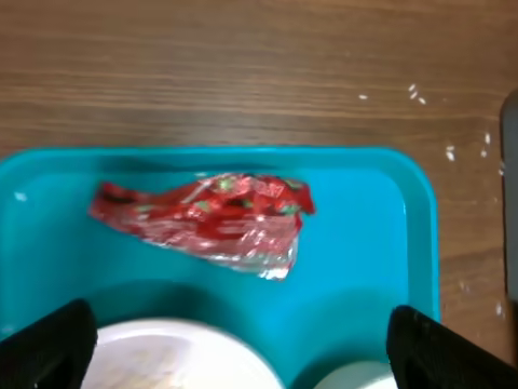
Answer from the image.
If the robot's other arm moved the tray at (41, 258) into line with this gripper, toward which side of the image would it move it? right
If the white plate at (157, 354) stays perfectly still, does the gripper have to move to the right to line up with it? no
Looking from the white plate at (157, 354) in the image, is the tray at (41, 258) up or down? up
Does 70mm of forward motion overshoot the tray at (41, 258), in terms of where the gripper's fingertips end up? no
